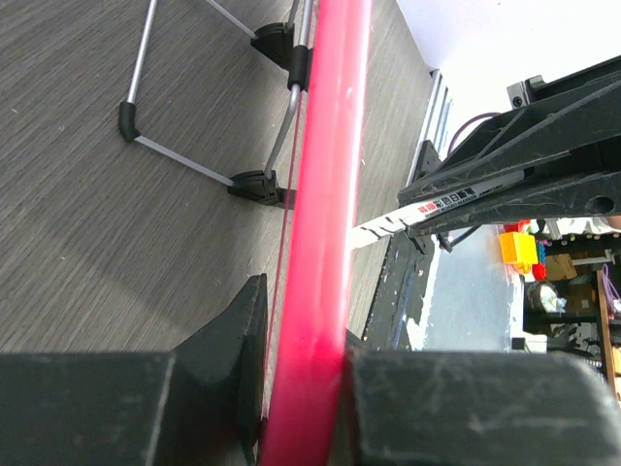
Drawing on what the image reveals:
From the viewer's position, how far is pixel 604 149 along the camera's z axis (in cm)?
19.9

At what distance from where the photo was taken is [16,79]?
0.222 m

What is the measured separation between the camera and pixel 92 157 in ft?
0.820

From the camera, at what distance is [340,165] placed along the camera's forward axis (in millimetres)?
70

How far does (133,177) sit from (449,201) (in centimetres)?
19.6

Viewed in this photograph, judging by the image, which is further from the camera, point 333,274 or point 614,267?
point 614,267

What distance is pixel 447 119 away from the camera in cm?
82.2

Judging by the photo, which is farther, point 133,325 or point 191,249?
point 191,249

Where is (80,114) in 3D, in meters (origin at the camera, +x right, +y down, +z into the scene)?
(-0.142, -0.073, 0.248)

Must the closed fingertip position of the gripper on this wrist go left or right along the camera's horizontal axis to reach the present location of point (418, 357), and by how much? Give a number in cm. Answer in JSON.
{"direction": "right", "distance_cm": 2.2}

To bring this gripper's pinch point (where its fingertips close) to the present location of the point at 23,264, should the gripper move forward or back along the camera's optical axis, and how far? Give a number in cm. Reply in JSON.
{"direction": "forward", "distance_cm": 6.2}

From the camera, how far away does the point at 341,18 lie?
0.254 feet

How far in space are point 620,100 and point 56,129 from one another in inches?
10.95

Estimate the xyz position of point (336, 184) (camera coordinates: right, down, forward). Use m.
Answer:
(0.004, -0.008, 0.069)

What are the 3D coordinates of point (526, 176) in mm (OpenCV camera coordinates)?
(103, -27, 208)

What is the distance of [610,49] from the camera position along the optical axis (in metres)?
0.723

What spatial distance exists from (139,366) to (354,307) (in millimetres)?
439

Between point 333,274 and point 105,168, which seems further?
point 105,168

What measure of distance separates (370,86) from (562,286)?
3.969m

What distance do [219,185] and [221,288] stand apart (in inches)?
3.21

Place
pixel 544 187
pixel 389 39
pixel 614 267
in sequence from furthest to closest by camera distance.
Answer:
1. pixel 614 267
2. pixel 389 39
3. pixel 544 187

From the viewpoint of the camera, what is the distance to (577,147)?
0.605ft

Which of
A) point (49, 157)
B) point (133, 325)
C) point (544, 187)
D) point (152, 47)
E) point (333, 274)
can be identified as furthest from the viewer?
point (152, 47)

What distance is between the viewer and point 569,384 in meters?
0.034

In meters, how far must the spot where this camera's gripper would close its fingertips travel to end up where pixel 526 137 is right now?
0.131

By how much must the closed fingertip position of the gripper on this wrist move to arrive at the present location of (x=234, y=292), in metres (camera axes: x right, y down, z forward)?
(-0.048, 0.028, 0.178)

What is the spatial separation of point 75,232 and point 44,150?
0.161 feet
